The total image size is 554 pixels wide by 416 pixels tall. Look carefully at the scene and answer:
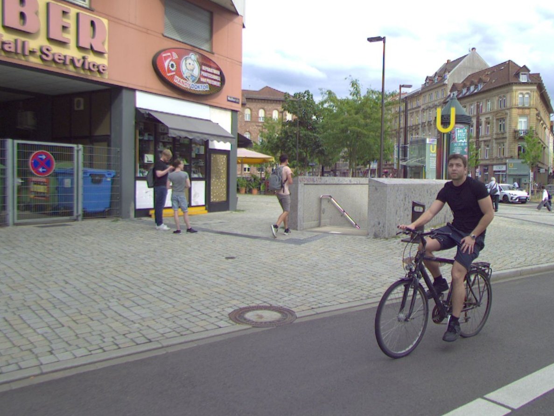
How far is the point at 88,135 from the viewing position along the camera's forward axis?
1415 cm

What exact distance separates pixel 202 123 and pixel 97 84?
306cm

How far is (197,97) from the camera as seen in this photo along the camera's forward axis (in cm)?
1540

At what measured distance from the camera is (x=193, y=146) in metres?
15.6

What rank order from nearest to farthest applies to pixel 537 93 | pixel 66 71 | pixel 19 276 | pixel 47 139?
pixel 19 276 < pixel 66 71 < pixel 47 139 < pixel 537 93

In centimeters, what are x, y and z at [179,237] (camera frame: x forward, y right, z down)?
(1018, -204, 59)

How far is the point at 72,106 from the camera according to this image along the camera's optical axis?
1469cm

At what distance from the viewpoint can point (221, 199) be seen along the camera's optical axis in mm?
16793

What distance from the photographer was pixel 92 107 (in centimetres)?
1404

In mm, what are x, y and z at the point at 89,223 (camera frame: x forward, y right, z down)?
(11629, -4440, 342)

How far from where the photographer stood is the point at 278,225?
35.8ft

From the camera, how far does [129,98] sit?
13344mm

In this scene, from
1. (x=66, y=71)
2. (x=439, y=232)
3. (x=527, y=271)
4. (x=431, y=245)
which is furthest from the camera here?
(x=66, y=71)

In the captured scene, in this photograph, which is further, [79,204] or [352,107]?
[352,107]

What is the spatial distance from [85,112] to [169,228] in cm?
537

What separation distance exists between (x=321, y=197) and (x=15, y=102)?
11.5 metres

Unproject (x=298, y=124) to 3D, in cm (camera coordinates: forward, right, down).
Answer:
(3782, 182, -658)

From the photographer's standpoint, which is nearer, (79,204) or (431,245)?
(431,245)

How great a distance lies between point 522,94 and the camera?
62815 millimetres

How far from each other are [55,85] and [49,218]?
4258 mm

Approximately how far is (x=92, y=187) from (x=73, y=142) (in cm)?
127

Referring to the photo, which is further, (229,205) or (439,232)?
(229,205)

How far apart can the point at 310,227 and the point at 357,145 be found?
17903 millimetres
